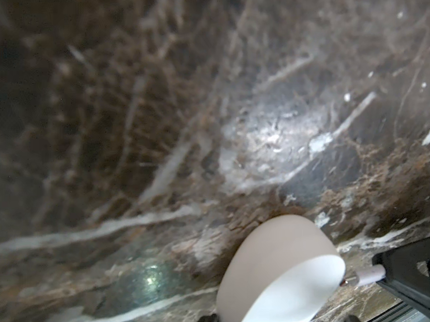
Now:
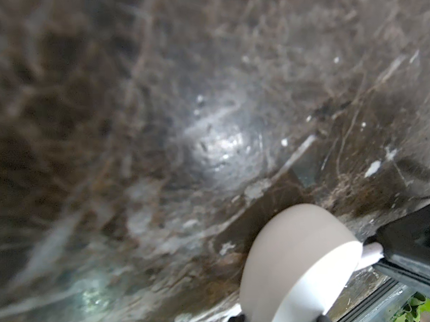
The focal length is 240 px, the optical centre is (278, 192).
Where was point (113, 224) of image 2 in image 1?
[210, 158]
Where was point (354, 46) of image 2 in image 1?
[418, 0]
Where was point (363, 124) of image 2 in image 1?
[423, 84]
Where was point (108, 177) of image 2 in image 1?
[211, 115]
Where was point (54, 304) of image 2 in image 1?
[164, 223]
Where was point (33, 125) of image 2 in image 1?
[171, 66]
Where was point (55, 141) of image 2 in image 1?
[182, 79]
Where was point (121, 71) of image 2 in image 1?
[230, 23]
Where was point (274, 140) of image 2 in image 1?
[338, 94]
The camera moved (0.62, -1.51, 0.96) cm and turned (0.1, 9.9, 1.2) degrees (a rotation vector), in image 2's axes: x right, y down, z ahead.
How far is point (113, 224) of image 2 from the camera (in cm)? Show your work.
In image 1: (210, 158)
Lens distortion: small
Corrected for the turn = (210, 158) rotated by (-0.1, -9.9, -1.2) degrees = (162, 158)
Disparity in y = 158 - 224 = -66 px
Pixels from centre = 158 - 192 = -34 px
Depth = (focal length × move down - pixels from centre × move ahead) / disparity = (240 × (-1.51) - (-34) × 0.96) / (-66) = (-362.4 - (-32.64)) / (-66) = -329.76 / (-66) = 5.0 cm
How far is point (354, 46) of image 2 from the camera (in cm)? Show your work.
In image 1: (418, 0)
Lens distortion: small, but non-square pixels can throw off triangulation
Depth ≈ 6.5 cm
